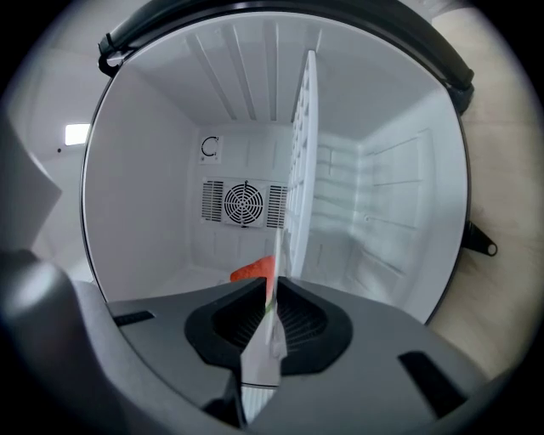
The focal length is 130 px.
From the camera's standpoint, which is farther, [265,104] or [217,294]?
[265,104]

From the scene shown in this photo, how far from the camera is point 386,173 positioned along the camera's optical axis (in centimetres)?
17.4

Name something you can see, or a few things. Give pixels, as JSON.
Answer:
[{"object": "red food", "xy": [252, 269]}]

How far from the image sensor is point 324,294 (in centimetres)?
7.3

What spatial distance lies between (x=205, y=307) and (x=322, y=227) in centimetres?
26.0

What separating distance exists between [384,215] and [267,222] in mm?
222

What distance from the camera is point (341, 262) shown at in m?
0.274

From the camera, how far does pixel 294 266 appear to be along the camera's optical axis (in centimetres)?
10.6

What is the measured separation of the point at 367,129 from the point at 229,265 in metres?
0.413

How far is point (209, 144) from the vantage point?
24.9 cm

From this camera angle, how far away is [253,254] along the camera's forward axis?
0.921ft

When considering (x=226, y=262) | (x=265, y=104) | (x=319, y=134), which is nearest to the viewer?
(x=265, y=104)

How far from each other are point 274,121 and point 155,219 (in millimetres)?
292

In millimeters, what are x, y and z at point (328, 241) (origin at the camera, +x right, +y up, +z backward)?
(129, -53, -272)

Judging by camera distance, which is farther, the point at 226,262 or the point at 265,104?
the point at 226,262

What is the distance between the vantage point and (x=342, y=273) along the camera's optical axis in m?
0.276

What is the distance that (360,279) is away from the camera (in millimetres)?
214

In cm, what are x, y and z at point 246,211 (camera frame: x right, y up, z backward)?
(-4.8, 1.2, -25.7)
